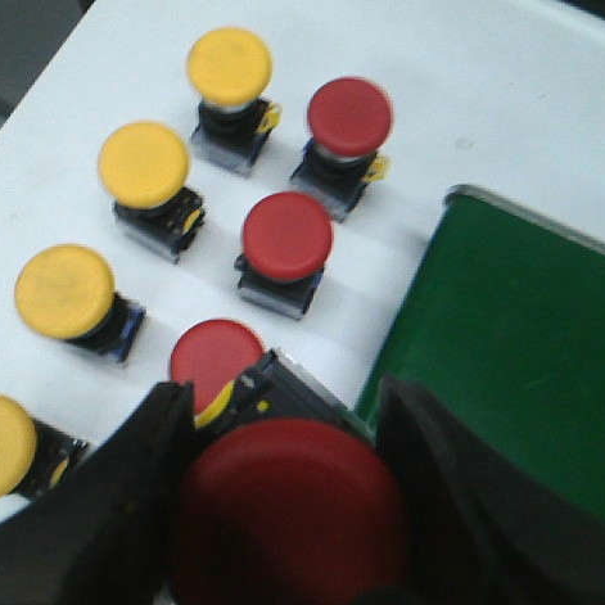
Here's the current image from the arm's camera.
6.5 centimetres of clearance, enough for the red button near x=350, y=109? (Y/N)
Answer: Y.
